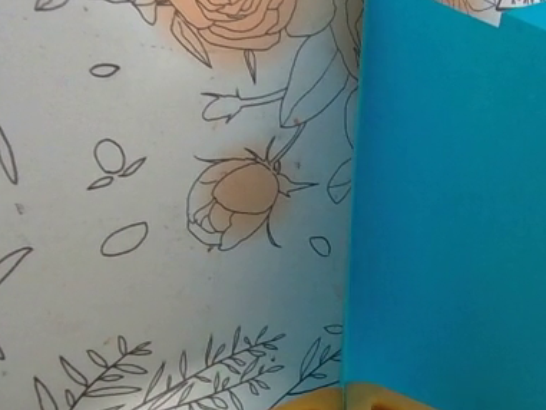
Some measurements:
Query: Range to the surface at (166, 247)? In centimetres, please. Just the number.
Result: 10.1
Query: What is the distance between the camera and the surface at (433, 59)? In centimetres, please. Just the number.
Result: 9.8
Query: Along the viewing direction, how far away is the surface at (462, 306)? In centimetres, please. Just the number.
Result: 9.8
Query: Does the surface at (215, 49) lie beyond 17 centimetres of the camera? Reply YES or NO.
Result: NO
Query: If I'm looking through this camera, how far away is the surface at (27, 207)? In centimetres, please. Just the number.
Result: 8.9
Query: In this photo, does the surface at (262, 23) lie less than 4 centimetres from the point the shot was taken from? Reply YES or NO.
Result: NO
